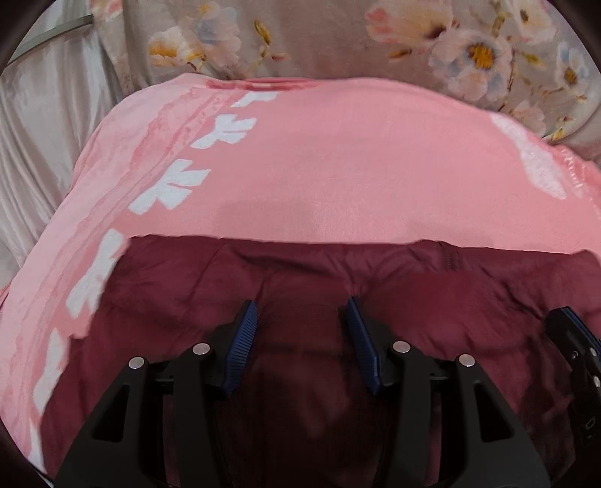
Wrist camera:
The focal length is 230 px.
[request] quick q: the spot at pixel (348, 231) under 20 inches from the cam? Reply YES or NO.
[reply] YES
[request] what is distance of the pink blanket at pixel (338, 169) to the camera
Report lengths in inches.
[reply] 9.8 inches
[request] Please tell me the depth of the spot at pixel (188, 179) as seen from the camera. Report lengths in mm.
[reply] 267 millimetres
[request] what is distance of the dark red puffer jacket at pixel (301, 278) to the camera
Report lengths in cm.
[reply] 13.7 centimetres
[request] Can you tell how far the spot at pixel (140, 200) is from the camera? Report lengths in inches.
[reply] 9.9 inches
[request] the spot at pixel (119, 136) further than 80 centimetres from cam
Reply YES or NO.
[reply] NO
